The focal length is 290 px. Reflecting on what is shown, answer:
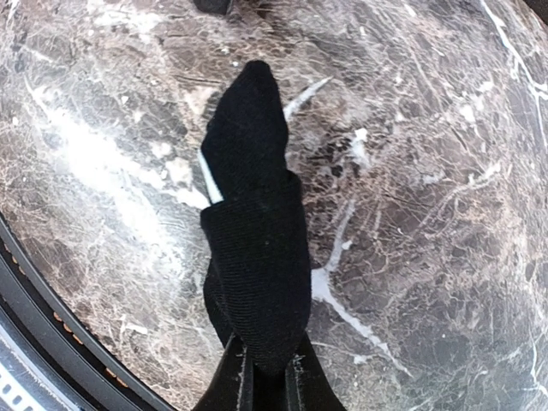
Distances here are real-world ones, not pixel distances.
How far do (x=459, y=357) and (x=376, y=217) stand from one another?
0.130m

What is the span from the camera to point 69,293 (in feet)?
0.417

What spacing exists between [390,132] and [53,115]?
0.174m

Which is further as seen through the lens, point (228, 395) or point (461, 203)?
point (461, 203)

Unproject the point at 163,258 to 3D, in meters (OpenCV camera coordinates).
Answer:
(-0.048, 0.025, 0.131)

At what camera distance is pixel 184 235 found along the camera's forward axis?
13.1cm

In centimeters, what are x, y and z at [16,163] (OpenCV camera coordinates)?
(-13.6, -2.3, 11.8)

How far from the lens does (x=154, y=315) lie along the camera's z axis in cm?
13.3

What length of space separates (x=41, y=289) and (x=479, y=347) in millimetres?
287

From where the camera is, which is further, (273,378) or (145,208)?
(145,208)

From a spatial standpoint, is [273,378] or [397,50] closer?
[273,378]

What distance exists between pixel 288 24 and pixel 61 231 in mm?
155

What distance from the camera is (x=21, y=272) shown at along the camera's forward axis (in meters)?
0.124

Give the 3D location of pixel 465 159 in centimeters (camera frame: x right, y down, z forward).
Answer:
(11.6, -2.6, 14.3)

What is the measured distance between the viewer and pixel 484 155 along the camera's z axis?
0.144m

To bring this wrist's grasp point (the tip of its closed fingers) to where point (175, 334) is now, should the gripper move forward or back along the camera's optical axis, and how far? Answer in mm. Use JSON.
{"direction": "forward", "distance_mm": 41}

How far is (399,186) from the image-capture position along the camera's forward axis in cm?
14.0

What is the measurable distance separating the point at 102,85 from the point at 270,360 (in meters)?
0.139

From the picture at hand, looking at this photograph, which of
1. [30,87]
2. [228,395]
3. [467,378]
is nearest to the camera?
[228,395]

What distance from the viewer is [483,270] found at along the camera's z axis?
15.1 centimetres

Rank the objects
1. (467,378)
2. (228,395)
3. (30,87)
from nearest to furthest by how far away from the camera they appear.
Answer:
(228,395)
(30,87)
(467,378)

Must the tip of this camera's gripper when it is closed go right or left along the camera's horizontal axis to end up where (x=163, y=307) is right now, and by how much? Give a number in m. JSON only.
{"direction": "left", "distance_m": 0.051}

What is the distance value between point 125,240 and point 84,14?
125mm

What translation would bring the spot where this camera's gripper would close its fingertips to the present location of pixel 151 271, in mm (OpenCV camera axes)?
(-55, -20, 37)

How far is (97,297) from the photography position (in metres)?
0.129

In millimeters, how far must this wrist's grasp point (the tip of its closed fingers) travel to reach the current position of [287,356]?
26

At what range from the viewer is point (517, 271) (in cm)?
15.6
